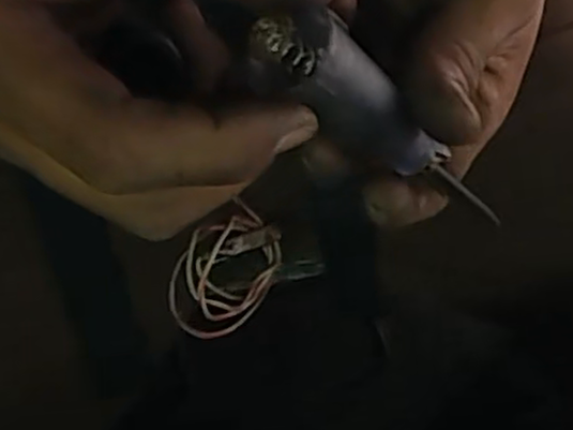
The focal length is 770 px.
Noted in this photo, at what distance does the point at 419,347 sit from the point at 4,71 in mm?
792

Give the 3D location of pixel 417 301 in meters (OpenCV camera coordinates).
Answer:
(0.159, 0.105, 0.934)

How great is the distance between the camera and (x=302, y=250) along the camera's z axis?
18.43 inches

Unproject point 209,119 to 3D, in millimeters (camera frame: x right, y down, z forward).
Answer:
(-17, -21, 172)

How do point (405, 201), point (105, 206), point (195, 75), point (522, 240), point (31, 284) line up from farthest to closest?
point (522, 240) > point (31, 284) > point (405, 201) > point (195, 75) > point (105, 206)

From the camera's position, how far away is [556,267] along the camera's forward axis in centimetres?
46.2

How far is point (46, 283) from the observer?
1.378 ft

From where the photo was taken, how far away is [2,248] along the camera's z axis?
414 millimetres

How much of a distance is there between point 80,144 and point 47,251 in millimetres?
268

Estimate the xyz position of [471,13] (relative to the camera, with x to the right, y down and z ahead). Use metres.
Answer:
(0.055, -0.059, 0.226)

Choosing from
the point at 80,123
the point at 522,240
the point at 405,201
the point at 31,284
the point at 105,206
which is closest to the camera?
the point at 80,123

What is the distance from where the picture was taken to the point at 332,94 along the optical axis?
0.651 ft

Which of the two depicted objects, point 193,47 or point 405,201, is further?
point 405,201

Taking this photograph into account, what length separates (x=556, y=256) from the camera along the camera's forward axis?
1.510 feet

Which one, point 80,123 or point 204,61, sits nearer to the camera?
point 80,123

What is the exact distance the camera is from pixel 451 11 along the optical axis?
0.746ft

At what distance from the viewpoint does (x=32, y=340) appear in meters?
0.42

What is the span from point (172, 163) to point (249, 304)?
238 millimetres

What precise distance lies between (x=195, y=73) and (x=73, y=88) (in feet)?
0.17

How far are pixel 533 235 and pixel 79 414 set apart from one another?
0.29 meters

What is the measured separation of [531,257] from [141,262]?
0.767ft

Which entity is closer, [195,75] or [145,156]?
[145,156]

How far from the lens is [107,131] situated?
0.548 ft
